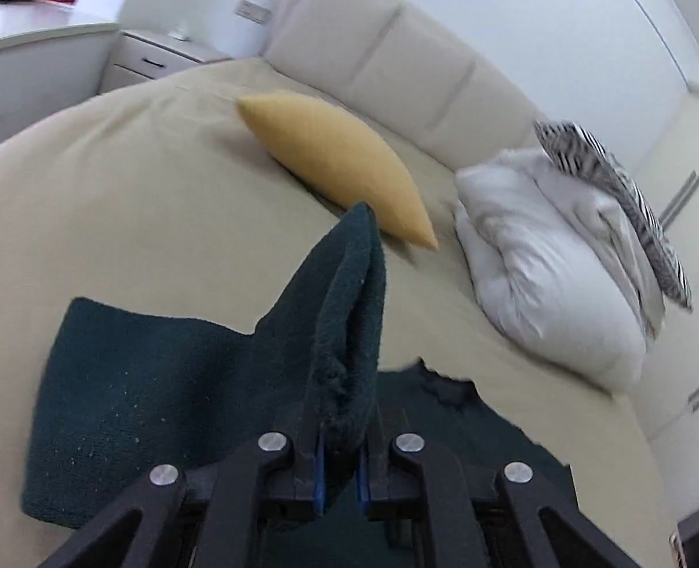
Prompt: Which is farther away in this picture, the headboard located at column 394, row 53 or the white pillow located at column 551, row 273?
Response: headboard

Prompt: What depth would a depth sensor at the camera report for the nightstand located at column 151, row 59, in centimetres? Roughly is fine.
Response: 106

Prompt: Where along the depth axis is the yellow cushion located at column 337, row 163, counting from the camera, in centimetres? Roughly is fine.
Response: 50

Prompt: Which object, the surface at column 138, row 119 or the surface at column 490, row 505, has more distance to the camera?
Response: surface at column 138, row 119

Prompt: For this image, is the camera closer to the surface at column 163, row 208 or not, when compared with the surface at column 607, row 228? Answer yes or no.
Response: Yes.

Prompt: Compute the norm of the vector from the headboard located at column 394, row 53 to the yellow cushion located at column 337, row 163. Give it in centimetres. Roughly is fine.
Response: 120

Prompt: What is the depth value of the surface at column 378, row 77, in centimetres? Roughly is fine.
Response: 138

